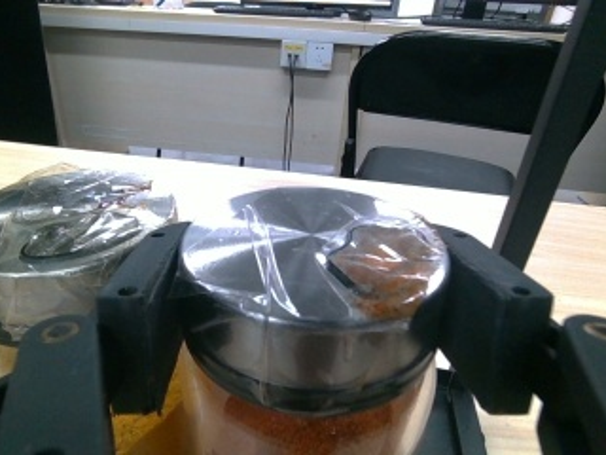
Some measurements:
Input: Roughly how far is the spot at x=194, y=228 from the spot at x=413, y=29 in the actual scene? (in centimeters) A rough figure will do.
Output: 153 centimeters
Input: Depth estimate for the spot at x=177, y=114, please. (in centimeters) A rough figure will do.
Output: 162 centimeters
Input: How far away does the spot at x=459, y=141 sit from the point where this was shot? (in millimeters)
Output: 1494 millimeters
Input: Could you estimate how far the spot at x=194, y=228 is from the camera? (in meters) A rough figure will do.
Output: 0.10 meters
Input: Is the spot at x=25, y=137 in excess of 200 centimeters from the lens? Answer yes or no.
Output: no
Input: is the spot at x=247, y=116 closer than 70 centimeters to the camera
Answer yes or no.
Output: no
